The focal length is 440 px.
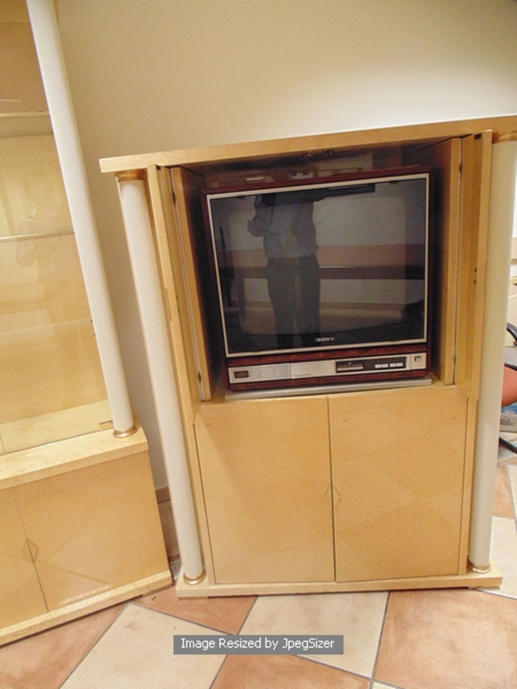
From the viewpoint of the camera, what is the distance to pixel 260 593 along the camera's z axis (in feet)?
4.65

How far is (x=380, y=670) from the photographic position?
1169 mm

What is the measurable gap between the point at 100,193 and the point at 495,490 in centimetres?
200

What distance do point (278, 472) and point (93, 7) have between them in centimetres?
166

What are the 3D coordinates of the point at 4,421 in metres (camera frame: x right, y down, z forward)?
(-0.89, 0.27, 1.52)

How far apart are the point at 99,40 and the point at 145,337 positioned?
1.10m

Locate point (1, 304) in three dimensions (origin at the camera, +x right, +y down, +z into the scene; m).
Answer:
(-0.87, -0.14, 1.48)

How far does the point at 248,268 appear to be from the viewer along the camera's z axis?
117 cm

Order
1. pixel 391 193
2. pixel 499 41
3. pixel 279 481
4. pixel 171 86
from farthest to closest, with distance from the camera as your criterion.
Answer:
pixel 499 41 → pixel 171 86 → pixel 279 481 → pixel 391 193

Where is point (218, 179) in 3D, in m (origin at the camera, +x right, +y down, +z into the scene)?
(-0.13, -0.56, 1.48)

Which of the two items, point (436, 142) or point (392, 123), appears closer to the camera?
point (436, 142)

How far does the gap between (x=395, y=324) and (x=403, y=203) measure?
1.05 ft

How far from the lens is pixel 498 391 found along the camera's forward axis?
3.98 feet

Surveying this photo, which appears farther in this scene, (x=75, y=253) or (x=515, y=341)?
(x=515, y=341)

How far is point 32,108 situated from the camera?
134cm

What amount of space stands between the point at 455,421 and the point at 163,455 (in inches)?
48.4

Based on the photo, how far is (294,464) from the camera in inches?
51.1

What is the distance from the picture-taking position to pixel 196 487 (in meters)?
1.34

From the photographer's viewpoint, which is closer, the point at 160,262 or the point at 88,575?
the point at 160,262

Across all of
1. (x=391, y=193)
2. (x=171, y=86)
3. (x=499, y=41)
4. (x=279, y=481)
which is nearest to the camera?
(x=391, y=193)

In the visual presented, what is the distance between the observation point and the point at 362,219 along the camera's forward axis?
1140 mm

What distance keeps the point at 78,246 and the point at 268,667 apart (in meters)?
1.33

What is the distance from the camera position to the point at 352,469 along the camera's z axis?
4.25ft
